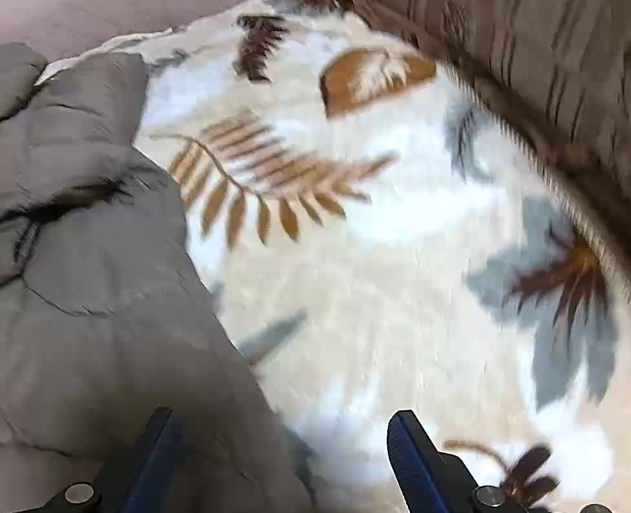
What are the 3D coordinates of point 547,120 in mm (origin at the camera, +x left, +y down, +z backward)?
(-214, -132, -308)

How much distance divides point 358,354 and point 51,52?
615mm

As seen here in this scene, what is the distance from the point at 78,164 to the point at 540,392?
11.76 inches

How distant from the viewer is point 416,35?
423 millimetres

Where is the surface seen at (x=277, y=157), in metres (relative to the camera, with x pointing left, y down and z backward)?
(0.026, -0.072, -0.281)

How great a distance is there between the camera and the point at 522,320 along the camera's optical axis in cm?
19.8

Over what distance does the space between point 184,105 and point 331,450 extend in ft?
1.02

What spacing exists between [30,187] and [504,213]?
30.8cm

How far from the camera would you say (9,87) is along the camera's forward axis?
21.2cm

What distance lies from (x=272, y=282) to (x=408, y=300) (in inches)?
2.85

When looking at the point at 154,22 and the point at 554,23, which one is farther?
the point at 154,22

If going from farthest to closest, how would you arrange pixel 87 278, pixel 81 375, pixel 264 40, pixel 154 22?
pixel 154 22 > pixel 264 40 > pixel 87 278 > pixel 81 375

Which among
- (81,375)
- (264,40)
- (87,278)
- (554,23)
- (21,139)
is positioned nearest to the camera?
(81,375)

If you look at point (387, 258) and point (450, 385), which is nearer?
point (450, 385)

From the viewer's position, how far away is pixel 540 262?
0.741 ft

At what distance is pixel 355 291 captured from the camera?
206 millimetres

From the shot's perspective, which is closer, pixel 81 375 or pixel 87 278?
pixel 81 375

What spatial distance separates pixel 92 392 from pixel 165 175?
0.14 meters

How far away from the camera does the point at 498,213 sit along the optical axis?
9.82 inches

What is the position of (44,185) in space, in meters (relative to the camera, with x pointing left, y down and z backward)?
(0.165, -0.050, -0.203)

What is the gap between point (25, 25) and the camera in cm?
40.0

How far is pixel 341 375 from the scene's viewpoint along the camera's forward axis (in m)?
0.18

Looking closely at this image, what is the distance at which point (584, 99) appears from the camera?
0.26m
